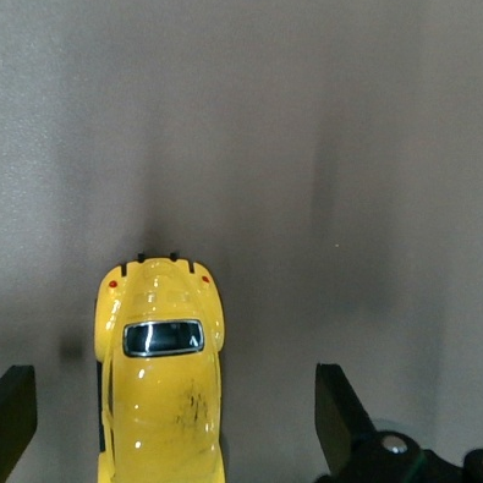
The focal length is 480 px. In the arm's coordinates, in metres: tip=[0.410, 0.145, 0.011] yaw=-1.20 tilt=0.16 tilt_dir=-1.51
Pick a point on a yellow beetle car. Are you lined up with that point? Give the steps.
Yellow beetle car: pixel (160, 384)
Going straight down, the gripper lands at: (177, 374)
Gap right in the picture ≈ -0.007 m
Gap up in the picture ≈ 0.005 m (measured parallel to the ground, though from here the point appears below the landing spot)
Picture right, in the arm's axes = (cos(yaw), sin(yaw)) = (cos(-1.20), sin(-1.20)) = (0.362, -0.932)
Picture up, in the arm's axes = (-sin(yaw), cos(yaw)) = (0.932, 0.362)
Move = gap right * picture right + gap up * picture up = -0.007 * (0.362, -0.932) + 0.005 * (0.932, 0.362) = (0.002, 0.008) m
Goal = tip + move = (0.410, 0.145) + (0.002, 0.008) = (0.412, 0.153) m
Length of the move = sqrt(0.002^2 + 0.008^2) = 0.008 m
Lined up (within 0.02 m)? 0.008 < 0.02, so yes
